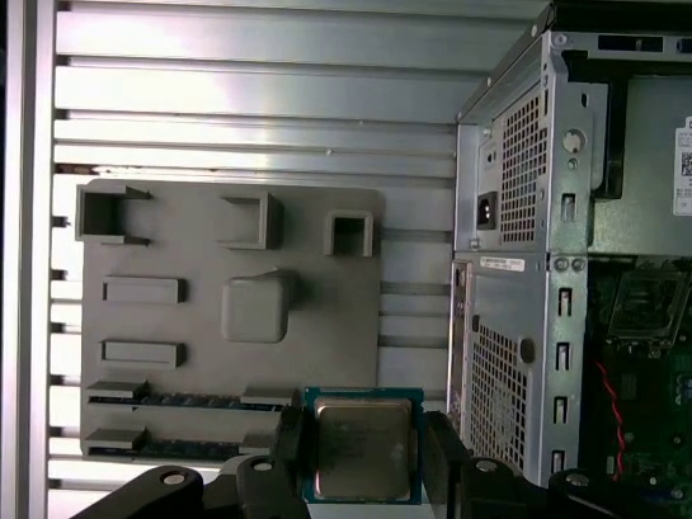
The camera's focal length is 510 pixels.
**distance the point at <442, 399> and the point at <409, 308>
(Unit: meters) Number only.**
0.071

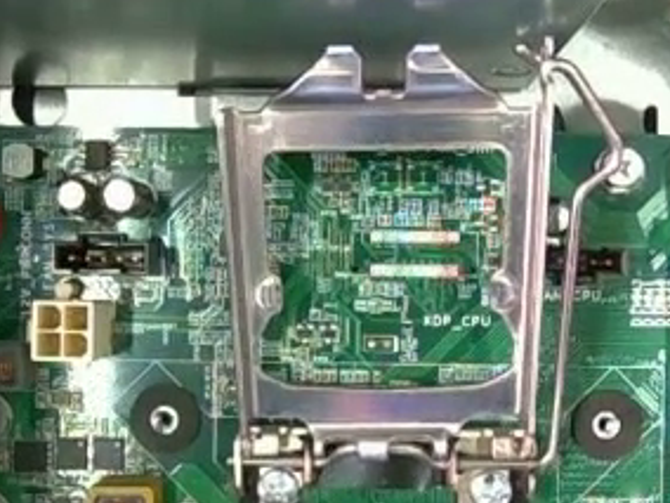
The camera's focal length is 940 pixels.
**distance the point at <154, 393> and the point at <536, 140>
(Unit: meters) Number only.**
0.075

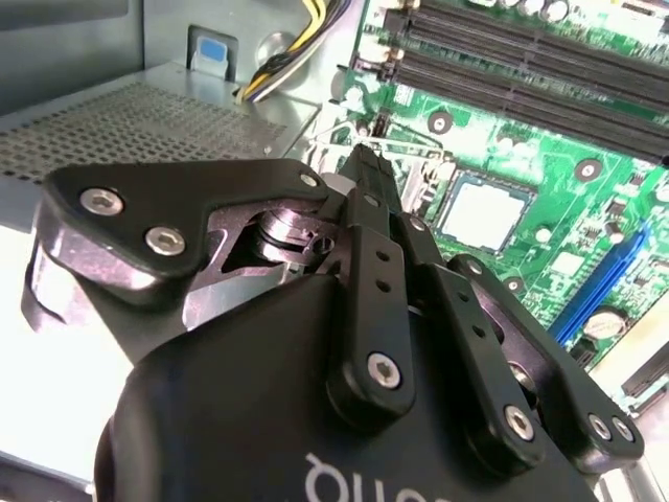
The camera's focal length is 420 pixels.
**distance the point at <208, 20> and the point at <430, 457>
(Unit: meters) Number only.**
0.214

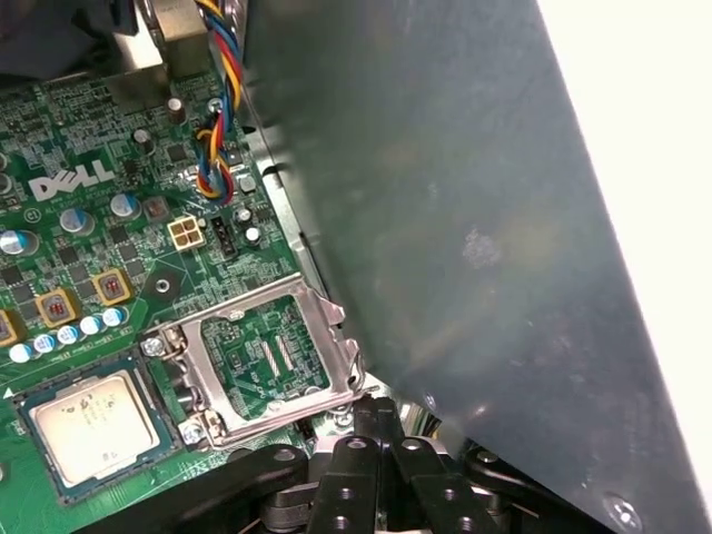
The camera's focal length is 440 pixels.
**distance the point at <46, 68> and the point at <55, 478>
(Unit: meters) Number only.**
0.131

